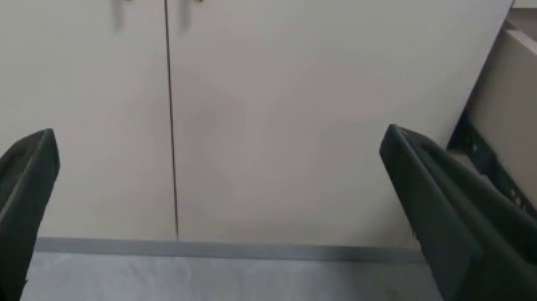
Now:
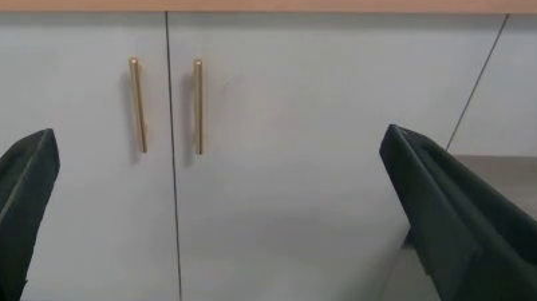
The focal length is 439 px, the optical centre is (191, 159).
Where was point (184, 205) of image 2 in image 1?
[180, 92]
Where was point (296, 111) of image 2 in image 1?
out of view
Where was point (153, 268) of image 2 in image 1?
[144, 187]
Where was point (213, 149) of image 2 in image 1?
[216, 3]
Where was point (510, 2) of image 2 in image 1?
out of view
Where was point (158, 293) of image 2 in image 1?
[151, 223]
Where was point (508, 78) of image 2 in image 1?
out of view
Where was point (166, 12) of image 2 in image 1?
out of view
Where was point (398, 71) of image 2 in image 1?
out of view
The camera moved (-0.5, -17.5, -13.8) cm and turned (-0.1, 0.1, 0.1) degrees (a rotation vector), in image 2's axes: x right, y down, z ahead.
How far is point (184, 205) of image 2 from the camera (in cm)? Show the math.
In image 1: (180, 92)
Lens distortion: small
Corrected for the turn = (180, 92) rotated by (0.1, -0.1, -0.1) degrees = (179, 91)
Disparity in y = 91 - 205 = -114 px
Pixels from centre = 91 - 159 = -68 px
Depth = (focal length * move down - pixels from centre * move ahead) / disparity = (439 * (-17.5) - (-68) * (-13.8)) / (-114) = (-7682.5 - 938.4) / (-114) = -8620.9 / (-114) = 75.6 cm
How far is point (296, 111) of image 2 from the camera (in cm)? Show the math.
In image 1: out of view, so can't triangulate
Depth by eye: about 61.9 cm
